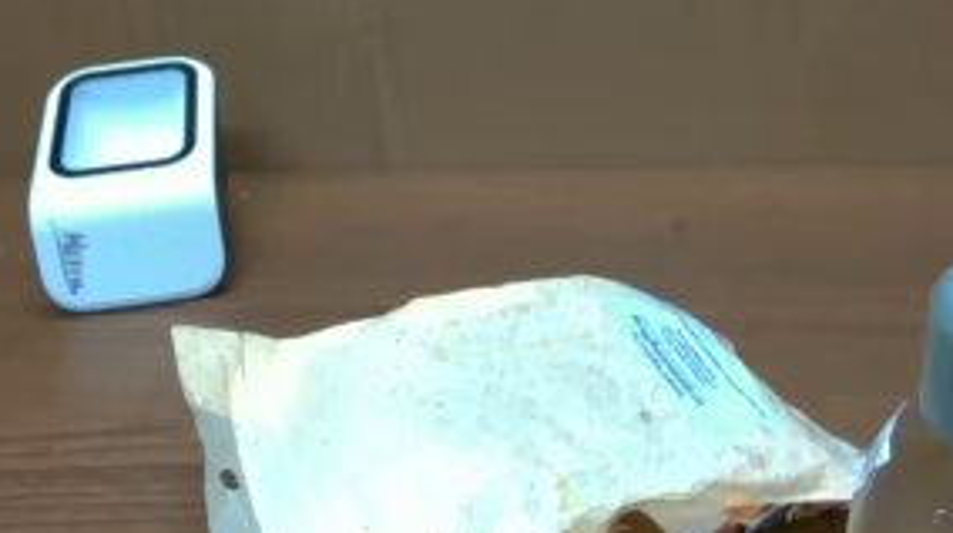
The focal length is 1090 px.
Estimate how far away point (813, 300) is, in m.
0.474
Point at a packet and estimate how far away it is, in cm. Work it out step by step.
Position in the image: (531, 417)
Edge pixels: (209, 503), (777, 399)
Apparent size = √((777 - 209)² + (503 - 399)²) = 577 px
Actual size ≈ 18.9 cm
Depth = focal length × actual size / apparent size = 1090 × 18.9 / 577 = 35.7 cm
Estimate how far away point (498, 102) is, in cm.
62.3
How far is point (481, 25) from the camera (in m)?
0.605
